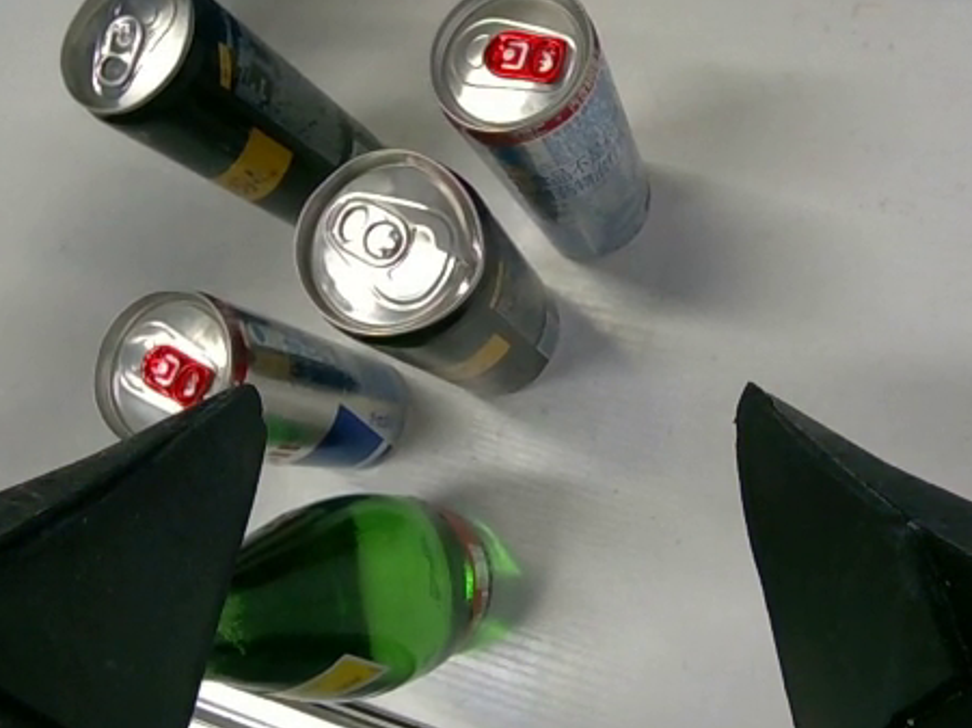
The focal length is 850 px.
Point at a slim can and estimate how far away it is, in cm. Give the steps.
Position in the image: (519, 72)
Endpoints: (473, 146), (617, 94)
Span in the image = √((617 - 473)² + (146 - 94)²) = 153 px
Actual span ≈ 4.9 cm
Distance from the camera = focal length × actual span / span in the image = 850 × 4.9 / 153 = 27.2 cm
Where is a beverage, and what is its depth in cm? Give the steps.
Position in the image: (158, 61)
Endpoints: (163, 154), (258, 41)
Span in the image = √((258 - 163)² + (154 - 41)²) = 148 px
Actual span ≈ 5.2 cm
Distance from the camera = focal length × actual span / span in the image = 850 × 5.2 / 148 = 29.9 cm
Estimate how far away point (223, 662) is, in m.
0.22
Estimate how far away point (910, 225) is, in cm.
33.8
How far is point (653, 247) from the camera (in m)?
0.36
